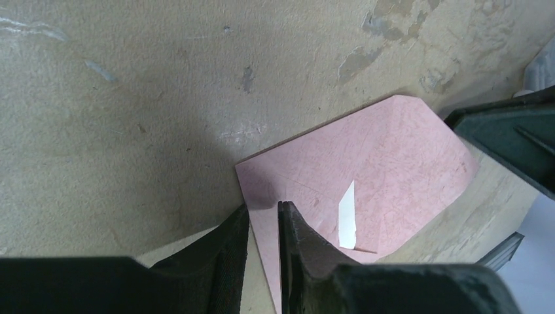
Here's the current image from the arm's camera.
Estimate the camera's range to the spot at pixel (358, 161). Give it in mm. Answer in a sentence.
In camera coordinates, the spot at pixel (358, 161) has a depth of 183 mm.
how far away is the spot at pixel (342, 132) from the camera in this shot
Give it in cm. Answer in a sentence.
From where the picture was taken, the spot at pixel (342, 132) is about 16 cm away.
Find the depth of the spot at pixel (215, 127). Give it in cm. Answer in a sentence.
The spot at pixel (215, 127) is at a depth of 12 cm.
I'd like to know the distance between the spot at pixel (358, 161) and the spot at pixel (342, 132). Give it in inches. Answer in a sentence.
The segment joining the spot at pixel (358, 161) and the spot at pixel (342, 132) has a length of 1 in.
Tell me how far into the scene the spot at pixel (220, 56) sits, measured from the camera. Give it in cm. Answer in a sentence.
The estimated depth of the spot at pixel (220, 56) from the camera is 11 cm.
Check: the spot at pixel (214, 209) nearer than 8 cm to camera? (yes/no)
No
